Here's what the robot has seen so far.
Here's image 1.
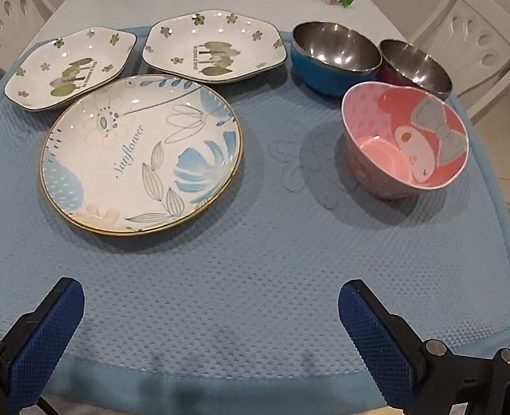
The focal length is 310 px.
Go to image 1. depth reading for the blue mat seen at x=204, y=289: 23.4 cm.
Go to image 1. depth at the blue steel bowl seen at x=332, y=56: 36.5 cm.
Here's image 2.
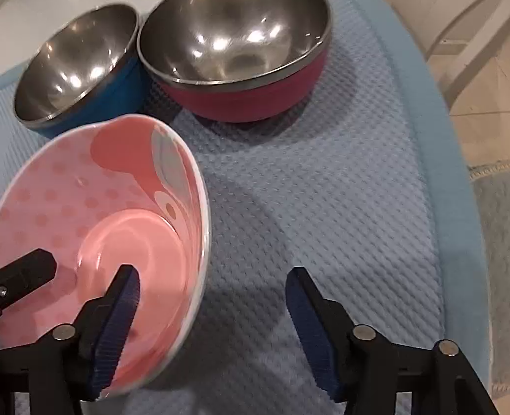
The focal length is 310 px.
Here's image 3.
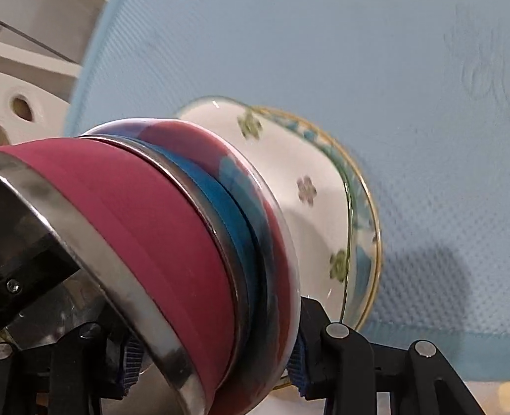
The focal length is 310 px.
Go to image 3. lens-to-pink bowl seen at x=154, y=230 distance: 7.1 cm.
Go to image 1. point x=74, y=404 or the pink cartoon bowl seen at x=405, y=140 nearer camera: Point x=74, y=404.
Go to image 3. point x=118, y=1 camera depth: 32.1 cm.
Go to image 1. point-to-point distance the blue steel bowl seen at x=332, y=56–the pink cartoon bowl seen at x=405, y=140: 14.9 cm.
